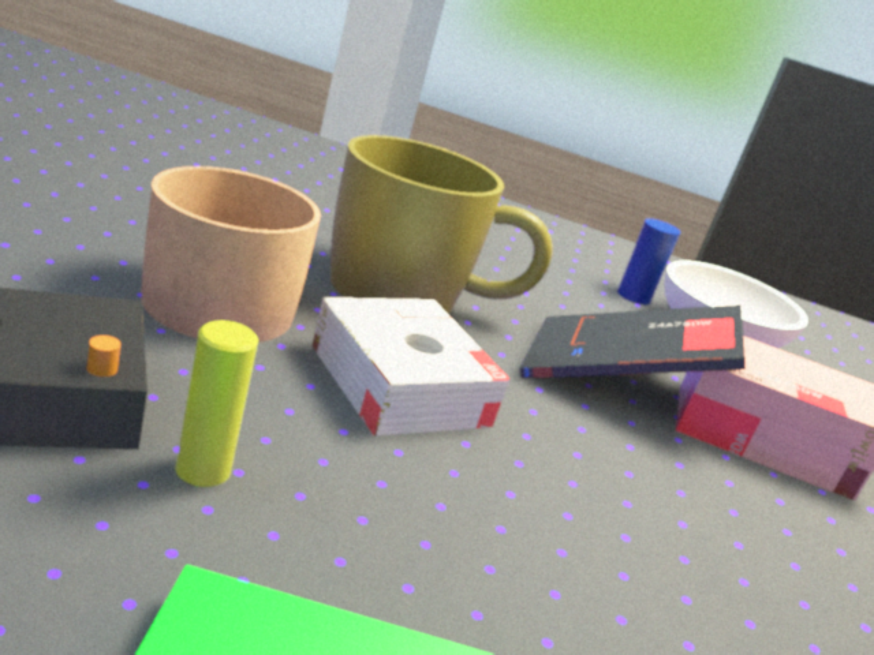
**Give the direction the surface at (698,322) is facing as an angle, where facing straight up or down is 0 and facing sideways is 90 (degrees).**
26

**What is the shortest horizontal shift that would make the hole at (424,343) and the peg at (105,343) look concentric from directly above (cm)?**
13.6

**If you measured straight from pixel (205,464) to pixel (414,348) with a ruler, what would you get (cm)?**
12.5

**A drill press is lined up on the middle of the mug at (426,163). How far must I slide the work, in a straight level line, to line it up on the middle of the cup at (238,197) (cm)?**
10.6

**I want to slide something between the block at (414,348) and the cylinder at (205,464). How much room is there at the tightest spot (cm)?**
6.5

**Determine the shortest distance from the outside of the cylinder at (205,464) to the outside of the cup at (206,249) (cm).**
8.1

